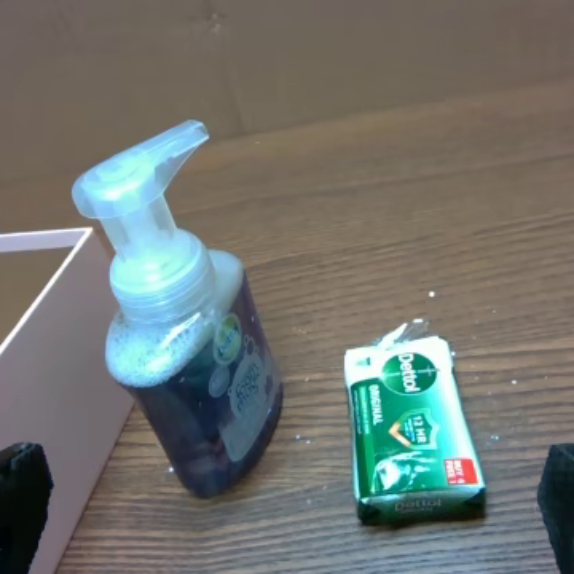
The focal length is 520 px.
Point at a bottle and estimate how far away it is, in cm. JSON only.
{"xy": [190, 361], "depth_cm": 21.2}
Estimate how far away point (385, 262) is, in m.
0.378
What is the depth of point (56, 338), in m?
0.256
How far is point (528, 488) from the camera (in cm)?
23.4
